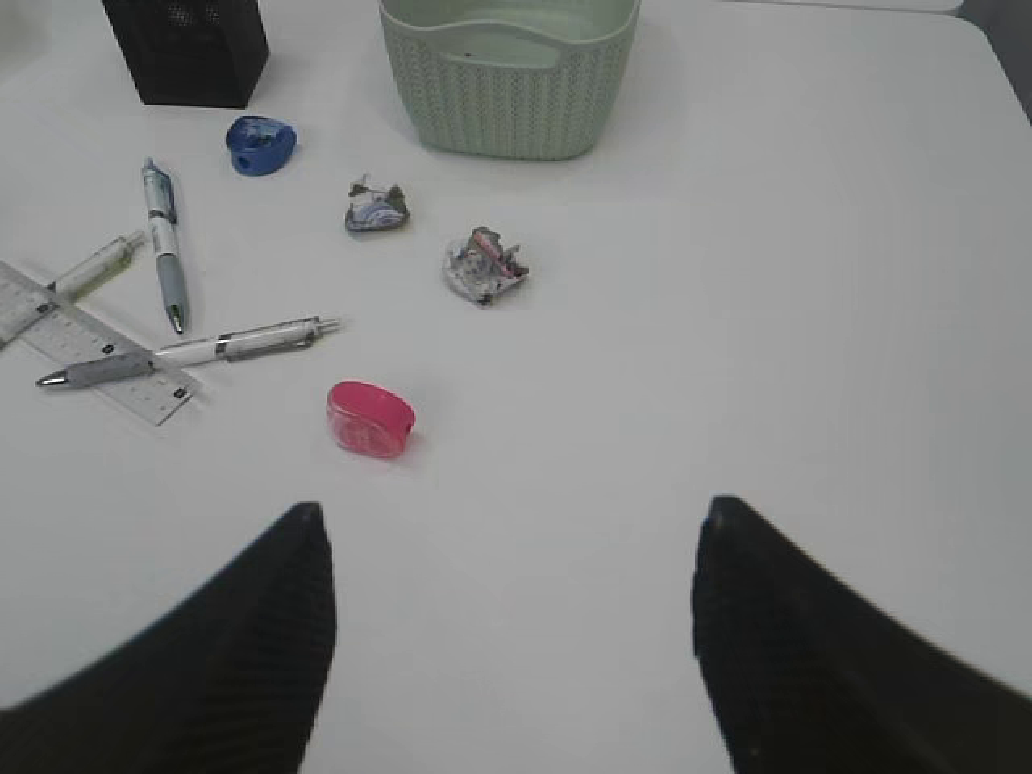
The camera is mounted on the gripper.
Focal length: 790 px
Input: What distance is the basket from the camera at, in inches? Leave out the unit.
Output: 18.8
Input: Jaw opening for the pink sharpener, in inches? Leave out the unit.
Output: 1.6
